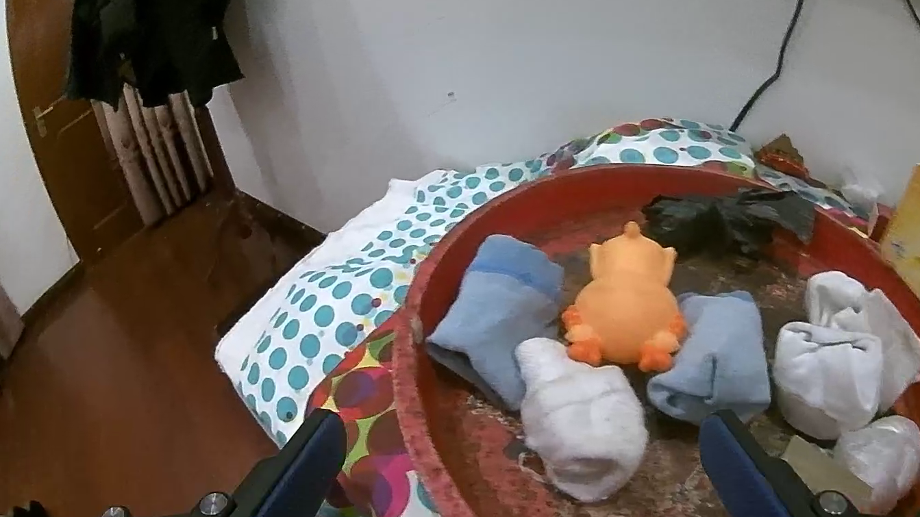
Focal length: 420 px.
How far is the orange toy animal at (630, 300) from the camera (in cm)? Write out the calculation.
Actual size ≈ 5.0 cm
Endpoints: (587, 283), (685, 322)
Size in pixels = √((685 − 587)² + (322 − 283)²) = 105 px
Distance from the camera = focal length × actual size / size in pixels = 420 × 5.0 / 105 = 20.0 cm
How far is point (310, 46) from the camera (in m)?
0.771
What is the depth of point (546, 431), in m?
0.154
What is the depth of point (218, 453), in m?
0.828
